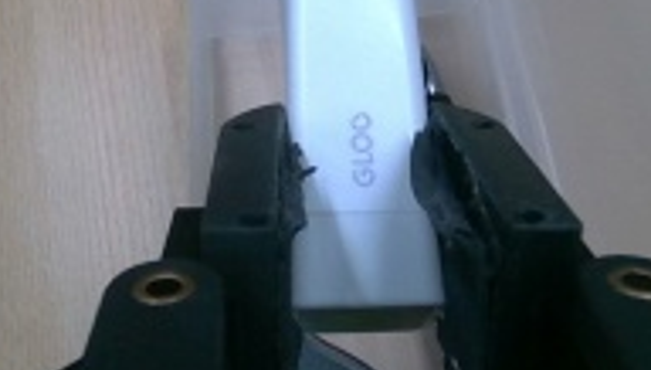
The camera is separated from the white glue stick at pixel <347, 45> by 0.11 m.
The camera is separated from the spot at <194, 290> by 0.07 m.
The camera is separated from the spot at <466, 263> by 0.08 m.
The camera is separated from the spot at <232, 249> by 0.07 m.
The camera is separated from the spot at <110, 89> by 0.19 m.
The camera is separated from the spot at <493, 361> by 0.08 m.
